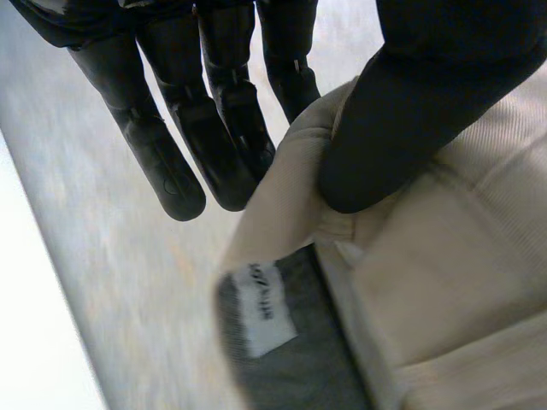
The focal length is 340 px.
Operator: Distance of pixel (345, 40) from camera < 540 mm? (Y/N)
Robot: N.
Operator: Distance of pixel (165, 231) from camera < 1000 mm? (Y/N)
Robot: Y.
Operator: Distance of pixel (101, 153) from camera < 2000 mm? (Y/N)
Robot: Y.
Operator: Distance of pixel (185, 231) from camera < 810 mm? (Y/N)
Robot: Y.
Operator: Distance of pixel (75, 363) from camera < 200 mm? (Y/N)
Robot: N.
